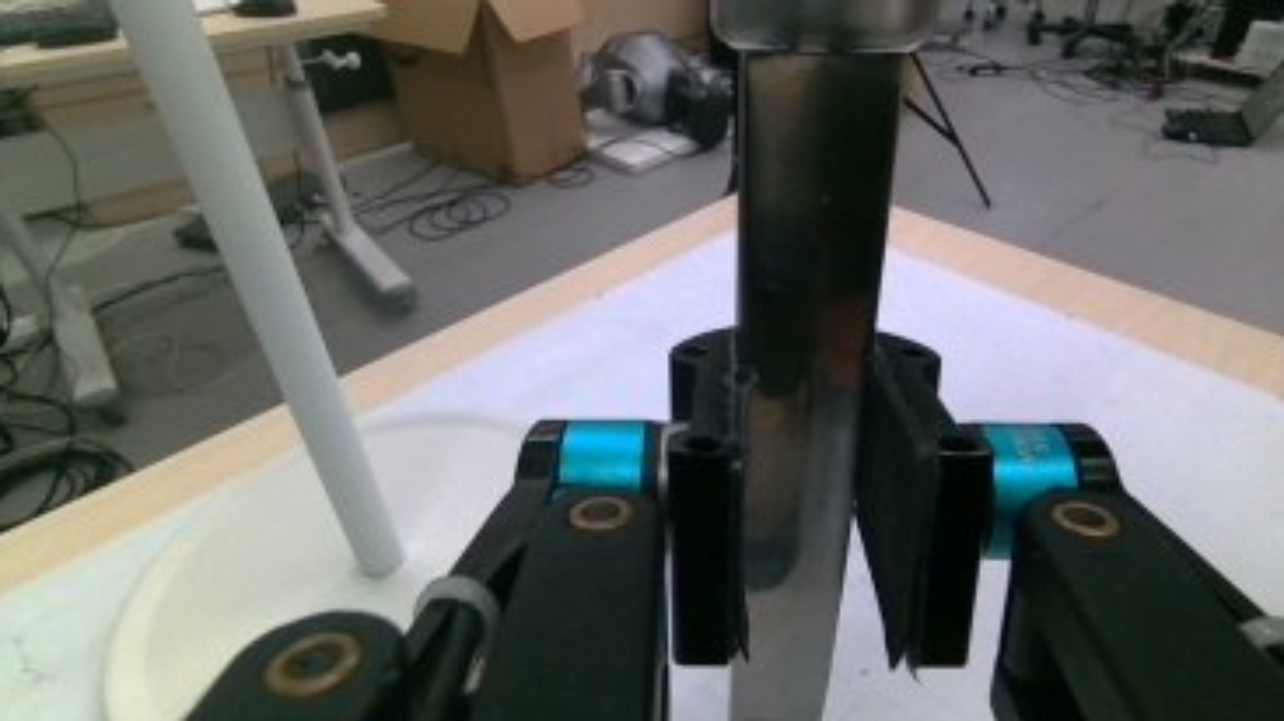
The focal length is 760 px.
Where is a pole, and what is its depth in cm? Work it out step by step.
Pixel: (246, 257)
Edge pixels: (224, 263), (281, 238)
Size in pixels = sqrt((281 - 224)^2 + (263 - 238)^2) = 62 px
Actual size: about 1.9 cm
Distance from the camera = focal length * actual size / size in pixels = 760 * 1.9 / 62 = 23.3 cm
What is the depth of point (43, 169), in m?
1.472
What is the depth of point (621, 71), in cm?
241.0
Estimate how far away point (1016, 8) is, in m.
3.752
